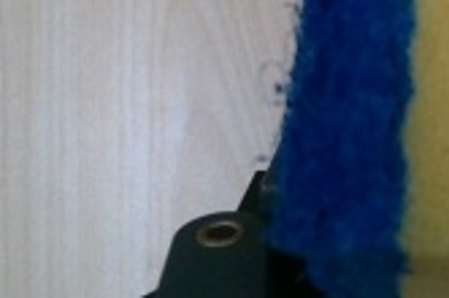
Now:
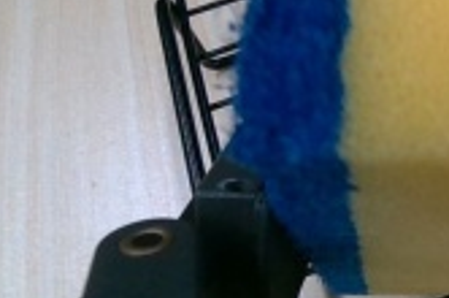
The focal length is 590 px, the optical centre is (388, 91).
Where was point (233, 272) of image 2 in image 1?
on the gripper
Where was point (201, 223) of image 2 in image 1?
on the gripper
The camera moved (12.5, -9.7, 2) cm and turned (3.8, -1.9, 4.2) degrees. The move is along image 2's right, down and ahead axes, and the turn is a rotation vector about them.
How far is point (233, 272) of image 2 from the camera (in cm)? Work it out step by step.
Same point in image 1: it moves with the camera, so can't triangulate
Depth by eye ≈ 7.4 cm
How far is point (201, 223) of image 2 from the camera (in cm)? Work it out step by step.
Same point in image 1: it moves with the camera, so can't triangulate
Depth by eye ≈ 7.2 cm
